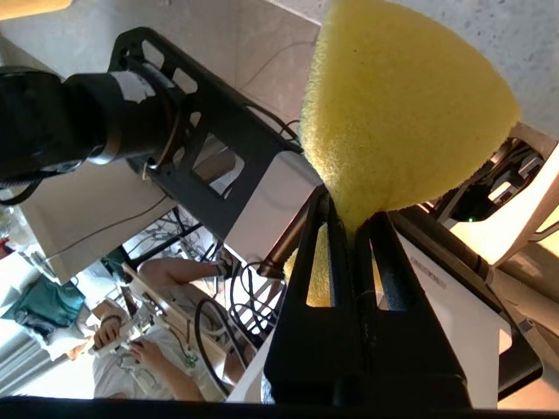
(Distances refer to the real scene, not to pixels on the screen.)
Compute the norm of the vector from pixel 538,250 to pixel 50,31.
roughly 100.5 inches
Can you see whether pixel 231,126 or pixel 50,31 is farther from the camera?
pixel 50,31
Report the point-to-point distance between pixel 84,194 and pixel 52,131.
roughly 53.7 inches
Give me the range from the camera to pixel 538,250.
roughly 43.8 inches
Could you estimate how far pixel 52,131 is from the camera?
roughly 12.1 inches
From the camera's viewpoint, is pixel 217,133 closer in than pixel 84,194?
yes
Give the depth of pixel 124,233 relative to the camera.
roughly 61.5 inches
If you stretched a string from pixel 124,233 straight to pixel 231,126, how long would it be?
roughly 51.6 inches
